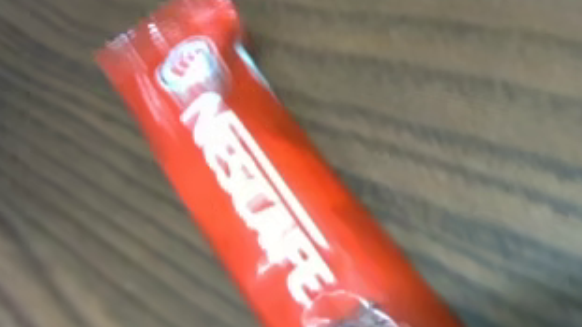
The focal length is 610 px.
<question>I'm trying to figure out if the spot at x=58, y=311 or the spot at x=549, y=266 is closer to the camera. Which?</question>
<answer>spot at x=549, y=266</answer>
<question>Looking at this photo, would you say the spot at x=472, y=305 is nearer to the camera than the spot at x=223, y=66? (yes/no)</question>
<answer>Yes.</answer>
<question>Say which is more distant from the camera: the spot at x=307, y=199 or the spot at x=461, y=23.</question>
<answer>spot at x=461, y=23</answer>
<question>Estimate the camera's range to the spot at x=161, y=139. I need it in mm. Digits only.</question>
<answer>135</answer>
